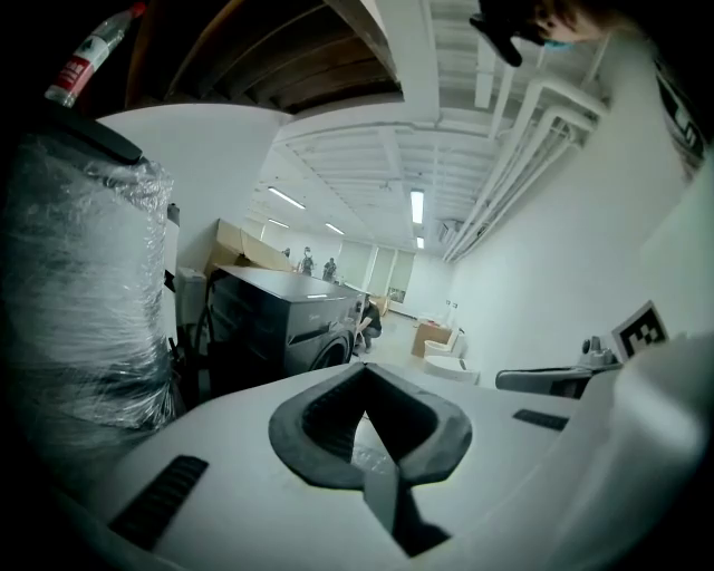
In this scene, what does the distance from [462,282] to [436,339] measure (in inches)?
77.00

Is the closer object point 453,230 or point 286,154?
point 286,154

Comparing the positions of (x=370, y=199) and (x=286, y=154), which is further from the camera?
(x=370, y=199)

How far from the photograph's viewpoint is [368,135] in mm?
1624

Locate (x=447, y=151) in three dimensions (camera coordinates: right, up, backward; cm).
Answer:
(99.2, 149.6, -148.6)

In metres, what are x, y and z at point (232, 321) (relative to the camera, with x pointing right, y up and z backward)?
(-0.454, -0.140, -0.504)

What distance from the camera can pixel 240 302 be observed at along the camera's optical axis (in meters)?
0.480

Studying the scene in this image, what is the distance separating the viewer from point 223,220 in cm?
123.6

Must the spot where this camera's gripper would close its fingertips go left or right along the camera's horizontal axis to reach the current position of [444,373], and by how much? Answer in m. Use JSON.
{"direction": "right", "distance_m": 0.940}

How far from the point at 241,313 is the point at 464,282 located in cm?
434.0

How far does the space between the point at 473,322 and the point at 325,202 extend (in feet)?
13.994

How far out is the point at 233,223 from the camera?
4.452 ft

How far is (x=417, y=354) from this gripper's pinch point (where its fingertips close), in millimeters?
3197

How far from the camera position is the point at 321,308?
1.701ft

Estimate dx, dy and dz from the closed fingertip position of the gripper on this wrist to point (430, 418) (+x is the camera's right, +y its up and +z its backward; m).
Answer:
(0.019, 0.001, 0.059)

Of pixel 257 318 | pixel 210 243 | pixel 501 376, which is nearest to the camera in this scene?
pixel 501 376

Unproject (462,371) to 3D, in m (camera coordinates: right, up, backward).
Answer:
(1.145, -1.007, -1.585)

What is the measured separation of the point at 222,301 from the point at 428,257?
5.761 m

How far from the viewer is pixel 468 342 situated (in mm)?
2323

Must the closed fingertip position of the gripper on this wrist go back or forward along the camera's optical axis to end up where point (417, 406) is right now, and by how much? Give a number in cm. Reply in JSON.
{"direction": "back", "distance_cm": 5.1}

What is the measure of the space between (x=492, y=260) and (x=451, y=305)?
2363mm

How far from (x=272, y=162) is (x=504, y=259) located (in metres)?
4.094

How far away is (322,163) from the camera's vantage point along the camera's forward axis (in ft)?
8.003

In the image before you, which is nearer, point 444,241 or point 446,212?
point 446,212

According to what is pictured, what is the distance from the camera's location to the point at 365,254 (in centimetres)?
568.7

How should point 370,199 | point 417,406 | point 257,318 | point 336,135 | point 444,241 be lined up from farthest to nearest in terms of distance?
point 444,241 → point 370,199 → point 336,135 → point 257,318 → point 417,406

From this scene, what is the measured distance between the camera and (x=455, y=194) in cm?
226.9
